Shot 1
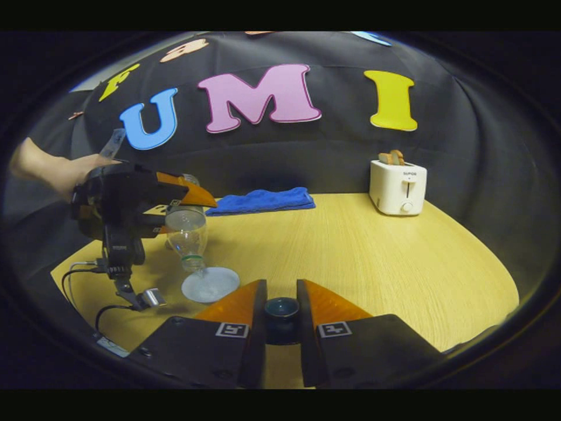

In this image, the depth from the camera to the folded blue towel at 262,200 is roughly 0.644 m.
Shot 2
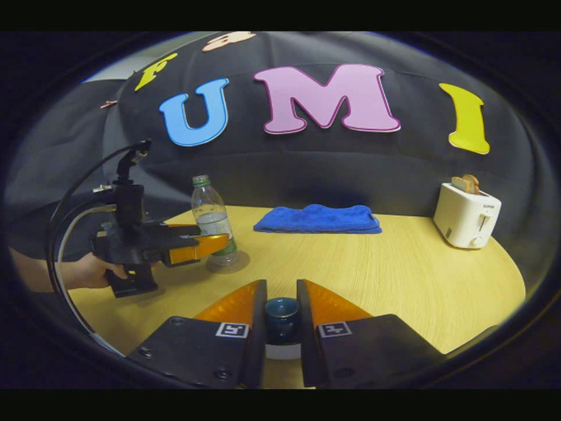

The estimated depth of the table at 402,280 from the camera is 0.273 m.
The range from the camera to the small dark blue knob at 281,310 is 0.099 m.
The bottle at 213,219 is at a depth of 0.326 m.
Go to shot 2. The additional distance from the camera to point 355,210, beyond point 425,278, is 0.298 m.
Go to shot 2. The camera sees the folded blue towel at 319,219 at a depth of 0.536 m.
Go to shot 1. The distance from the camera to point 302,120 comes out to 0.531 m.
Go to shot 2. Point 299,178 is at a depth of 0.596 m.
